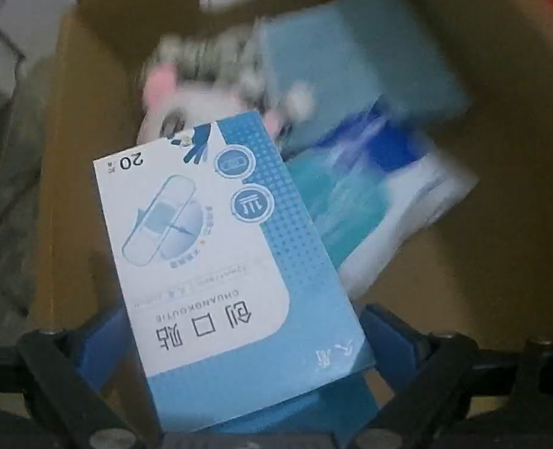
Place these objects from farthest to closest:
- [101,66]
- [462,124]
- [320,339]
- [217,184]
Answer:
[101,66] → [462,124] → [217,184] → [320,339]

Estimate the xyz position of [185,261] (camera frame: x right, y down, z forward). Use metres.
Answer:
(-0.026, 0.011, 0.126)

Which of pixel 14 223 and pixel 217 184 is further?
pixel 14 223

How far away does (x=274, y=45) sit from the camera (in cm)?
34.0

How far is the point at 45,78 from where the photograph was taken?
116.4 centimetres

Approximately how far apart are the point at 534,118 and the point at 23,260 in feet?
3.34

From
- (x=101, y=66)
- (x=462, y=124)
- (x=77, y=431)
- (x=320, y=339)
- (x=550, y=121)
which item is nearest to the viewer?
(x=77, y=431)

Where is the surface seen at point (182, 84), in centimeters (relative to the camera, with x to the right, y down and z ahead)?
(-6.5, -9.7, 29.5)

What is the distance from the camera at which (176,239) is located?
0.13 m

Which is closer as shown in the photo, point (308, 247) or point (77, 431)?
point (77, 431)

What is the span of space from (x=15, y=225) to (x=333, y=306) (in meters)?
1.07

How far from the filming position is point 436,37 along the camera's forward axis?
0.980 feet

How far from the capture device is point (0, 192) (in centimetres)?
103.0

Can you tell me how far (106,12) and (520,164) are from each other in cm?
31.7

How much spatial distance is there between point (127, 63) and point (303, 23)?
0.503 feet

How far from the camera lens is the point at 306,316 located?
0.388ft

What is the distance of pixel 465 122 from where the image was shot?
0.875 feet

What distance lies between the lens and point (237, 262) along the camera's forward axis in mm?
125

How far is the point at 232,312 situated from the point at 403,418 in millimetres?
62

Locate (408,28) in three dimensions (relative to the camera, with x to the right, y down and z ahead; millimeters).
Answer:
(105, -150, 313)

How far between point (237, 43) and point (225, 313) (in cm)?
28.5

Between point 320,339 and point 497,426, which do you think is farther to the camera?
point 320,339

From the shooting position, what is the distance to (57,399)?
67 millimetres
